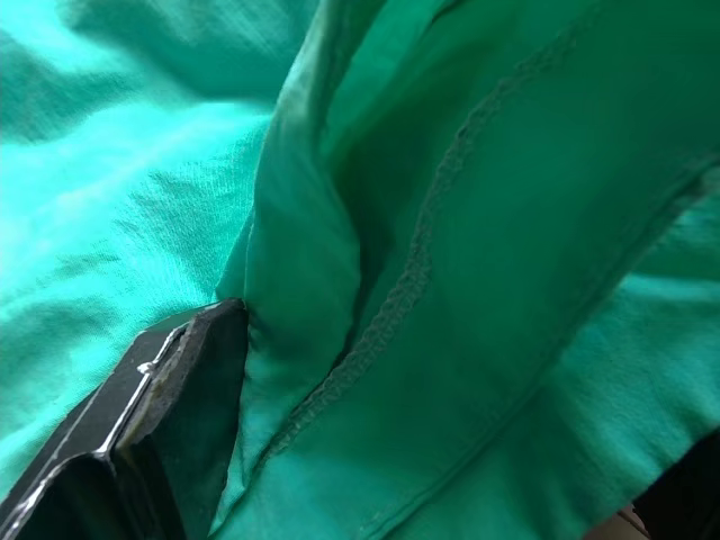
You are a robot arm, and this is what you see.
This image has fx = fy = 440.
The spot at pixel column 429, row 455 has a depth from the camera of 3.3 in.
The depth gap between the spot at pixel column 150, row 434 and the farther spot at pixel column 155, row 273 is 1.4 in.
From the viewpoint of this photo, the spot at pixel column 555, row 390 is 3.0 in away.
